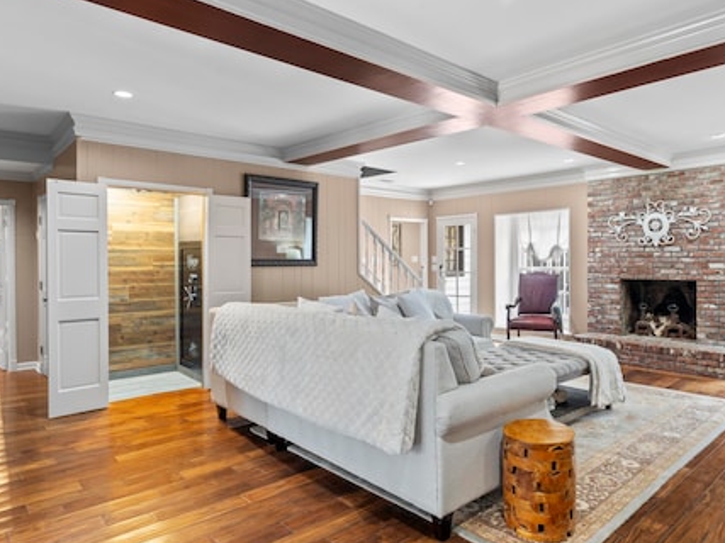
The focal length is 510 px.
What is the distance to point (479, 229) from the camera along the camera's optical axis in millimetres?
8599

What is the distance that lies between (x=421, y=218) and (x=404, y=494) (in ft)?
23.7

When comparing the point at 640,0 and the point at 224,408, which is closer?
the point at 640,0

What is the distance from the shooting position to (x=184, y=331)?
20.7ft

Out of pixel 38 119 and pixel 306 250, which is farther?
pixel 306 250

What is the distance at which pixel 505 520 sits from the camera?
2.48 meters

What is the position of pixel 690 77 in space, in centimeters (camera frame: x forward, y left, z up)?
(335, -228, 135)

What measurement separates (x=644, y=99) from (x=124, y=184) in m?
4.57

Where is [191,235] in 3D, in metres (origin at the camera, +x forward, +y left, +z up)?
(6.01, 1.91, 0.42)

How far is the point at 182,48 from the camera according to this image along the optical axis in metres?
3.18

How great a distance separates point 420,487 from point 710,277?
500 centimetres

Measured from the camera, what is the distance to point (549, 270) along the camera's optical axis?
25.2 feet

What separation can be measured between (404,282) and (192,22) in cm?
586

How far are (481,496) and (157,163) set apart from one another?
4211 mm

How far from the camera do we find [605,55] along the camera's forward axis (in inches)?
115

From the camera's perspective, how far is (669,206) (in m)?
5.93

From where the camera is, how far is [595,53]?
2954 mm

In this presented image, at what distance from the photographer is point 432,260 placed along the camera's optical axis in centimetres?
939

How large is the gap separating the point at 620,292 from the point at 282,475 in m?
5.18

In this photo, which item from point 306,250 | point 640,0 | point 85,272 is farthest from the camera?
point 306,250

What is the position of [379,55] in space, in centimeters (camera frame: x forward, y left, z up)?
(291, -10, 123)

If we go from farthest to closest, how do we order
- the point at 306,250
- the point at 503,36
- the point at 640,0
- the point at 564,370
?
the point at 306,250 → the point at 564,370 → the point at 503,36 → the point at 640,0

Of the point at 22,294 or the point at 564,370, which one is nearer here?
the point at 564,370
